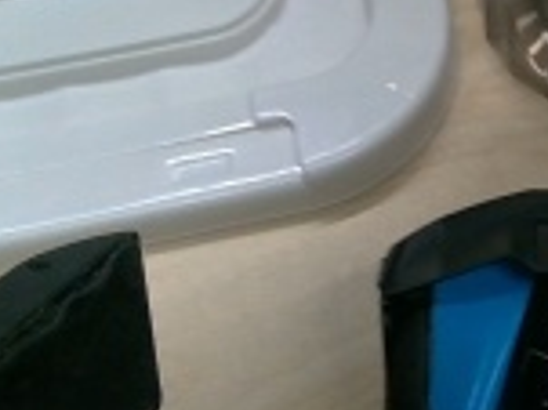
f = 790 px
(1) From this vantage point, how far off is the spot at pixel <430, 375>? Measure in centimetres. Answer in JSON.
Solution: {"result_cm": 9.8}
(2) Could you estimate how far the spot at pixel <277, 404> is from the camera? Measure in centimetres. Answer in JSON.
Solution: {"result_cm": 15.1}
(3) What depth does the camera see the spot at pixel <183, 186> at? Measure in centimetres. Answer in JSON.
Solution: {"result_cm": 16.3}
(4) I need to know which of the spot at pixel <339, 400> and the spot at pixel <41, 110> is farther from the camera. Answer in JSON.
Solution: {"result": "spot at pixel <41, 110>"}
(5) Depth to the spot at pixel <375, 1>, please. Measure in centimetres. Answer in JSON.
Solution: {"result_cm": 17.3}
